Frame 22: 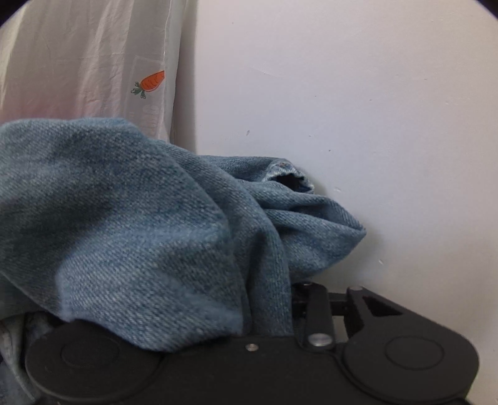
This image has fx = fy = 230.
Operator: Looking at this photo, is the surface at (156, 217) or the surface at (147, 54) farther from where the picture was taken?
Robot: the surface at (147, 54)
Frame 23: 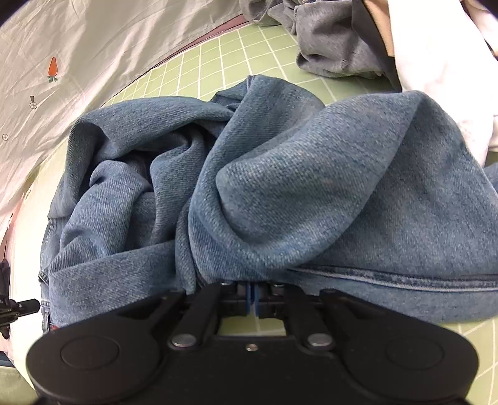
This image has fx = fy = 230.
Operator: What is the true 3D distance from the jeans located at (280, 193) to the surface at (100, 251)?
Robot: 10 centimetres
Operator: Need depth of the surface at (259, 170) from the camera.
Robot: 8 centimetres
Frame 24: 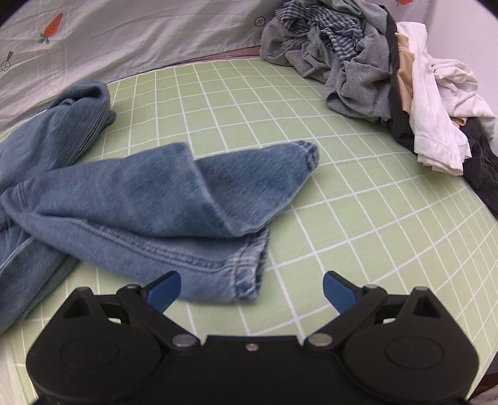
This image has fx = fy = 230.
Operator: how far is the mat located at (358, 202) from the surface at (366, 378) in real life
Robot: 20 centimetres
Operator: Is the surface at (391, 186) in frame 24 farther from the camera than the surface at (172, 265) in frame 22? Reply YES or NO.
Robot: YES
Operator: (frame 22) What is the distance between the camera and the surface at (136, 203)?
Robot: 7 centimetres
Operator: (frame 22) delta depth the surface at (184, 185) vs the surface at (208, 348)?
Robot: 2 centimetres
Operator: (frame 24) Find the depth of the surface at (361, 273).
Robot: 18 centimetres
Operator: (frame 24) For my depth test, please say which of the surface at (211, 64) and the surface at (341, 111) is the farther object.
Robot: the surface at (211, 64)
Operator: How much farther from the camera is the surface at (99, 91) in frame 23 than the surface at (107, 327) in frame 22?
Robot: 32 centimetres
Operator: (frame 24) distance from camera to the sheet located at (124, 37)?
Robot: 28 centimetres
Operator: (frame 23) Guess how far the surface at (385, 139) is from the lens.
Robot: 8 centimetres
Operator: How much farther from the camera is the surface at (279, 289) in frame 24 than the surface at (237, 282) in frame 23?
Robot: 6 centimetres
